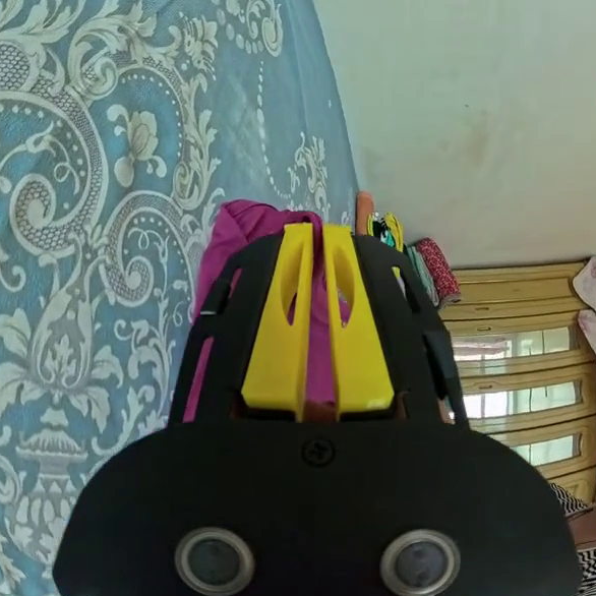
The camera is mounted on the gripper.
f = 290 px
Input: Does the spot at pixel [505, 305] sit beyond the 4100 mm mark from the camera? Yes or no?
Output: no
Input: what is distance of the spot at pixel [450, 168] to the camera
I need it in millimetres.
Output: ~1169 mm
Input: Compare the spot at pixel [373, 175] with the spot at pixel [151, 169]: which one is closer to the camera?
Output: the spot at pixel [151, 169]
